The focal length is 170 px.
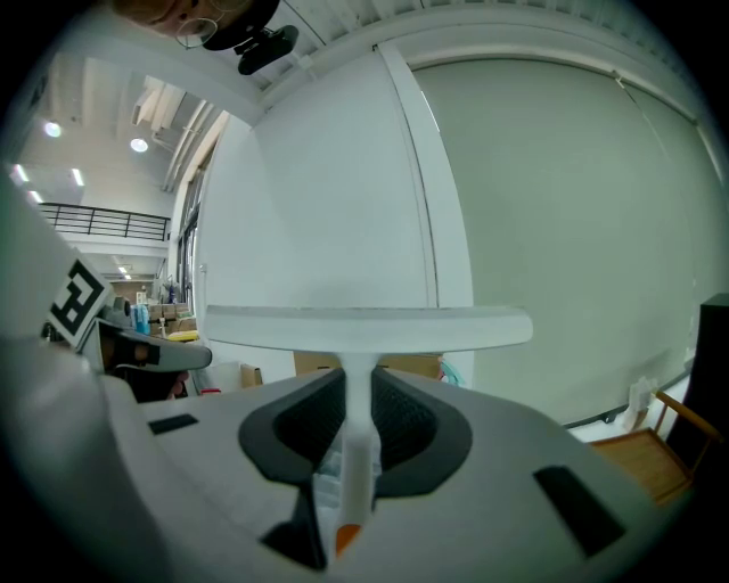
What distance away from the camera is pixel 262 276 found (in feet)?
2.72

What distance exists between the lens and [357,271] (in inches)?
23.28

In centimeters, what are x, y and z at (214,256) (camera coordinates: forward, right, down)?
(116.9, -126.4, -25.5)

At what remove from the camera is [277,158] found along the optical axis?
2.690ft

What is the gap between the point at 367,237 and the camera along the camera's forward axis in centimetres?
57.6

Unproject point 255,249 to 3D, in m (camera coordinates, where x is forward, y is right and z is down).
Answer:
(0.866, -0.616, -0.209)

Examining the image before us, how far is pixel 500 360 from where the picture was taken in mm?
514

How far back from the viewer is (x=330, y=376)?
0.10 m

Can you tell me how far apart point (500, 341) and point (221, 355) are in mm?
1706

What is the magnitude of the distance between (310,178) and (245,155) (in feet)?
3.23

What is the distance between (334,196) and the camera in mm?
637

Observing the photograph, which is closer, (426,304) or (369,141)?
(426,304)

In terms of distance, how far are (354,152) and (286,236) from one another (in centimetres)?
47.8

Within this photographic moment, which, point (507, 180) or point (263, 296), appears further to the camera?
point (263, 296)

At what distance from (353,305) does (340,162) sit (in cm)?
59.5

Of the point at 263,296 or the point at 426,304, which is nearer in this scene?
the point at 426,304

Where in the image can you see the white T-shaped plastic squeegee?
(366, 326)

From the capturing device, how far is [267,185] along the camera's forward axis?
845mm
